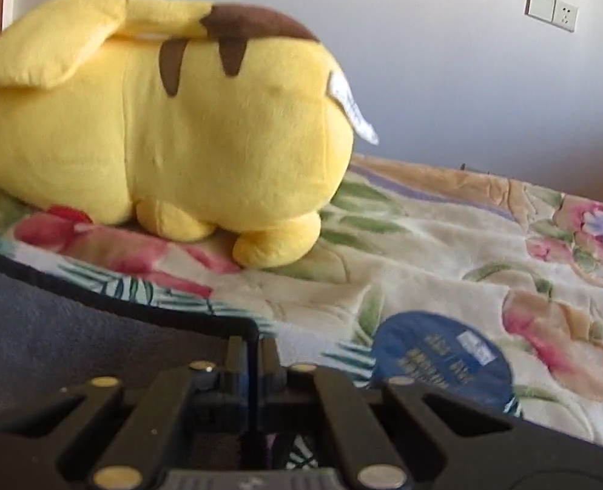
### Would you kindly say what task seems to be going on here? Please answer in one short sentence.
It isn't certain, but the gripper may be about to pick something up from the bed.

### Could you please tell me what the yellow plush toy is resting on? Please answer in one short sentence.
The yellow plush toy is resting on a bed with a floral cover.

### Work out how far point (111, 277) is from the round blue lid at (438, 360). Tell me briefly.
Straight line: 0.220 m.

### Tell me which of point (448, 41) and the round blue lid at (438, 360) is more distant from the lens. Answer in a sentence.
Point (448, 41) is the farther one.

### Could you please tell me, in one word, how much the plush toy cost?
Unknown

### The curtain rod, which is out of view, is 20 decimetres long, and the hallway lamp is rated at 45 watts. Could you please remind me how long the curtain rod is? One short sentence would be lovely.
The curtain rod is 20 decimetres long.

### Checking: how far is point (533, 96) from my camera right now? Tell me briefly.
1.193 m or so.

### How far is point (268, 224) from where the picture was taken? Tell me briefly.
0.384 m.

